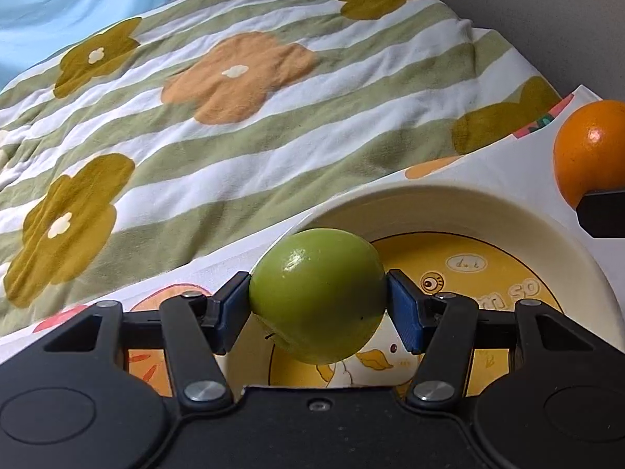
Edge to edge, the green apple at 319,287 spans 1.8 inches.
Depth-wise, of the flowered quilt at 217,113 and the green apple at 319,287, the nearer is the green apple.
